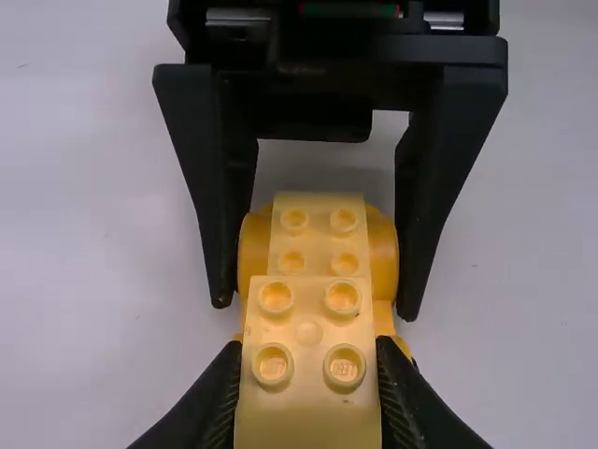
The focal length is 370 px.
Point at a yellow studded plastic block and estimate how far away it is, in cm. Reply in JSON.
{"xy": [308, 390], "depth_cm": 8.4}
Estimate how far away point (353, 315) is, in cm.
9.5
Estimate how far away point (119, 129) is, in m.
0.20
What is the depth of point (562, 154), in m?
0.19
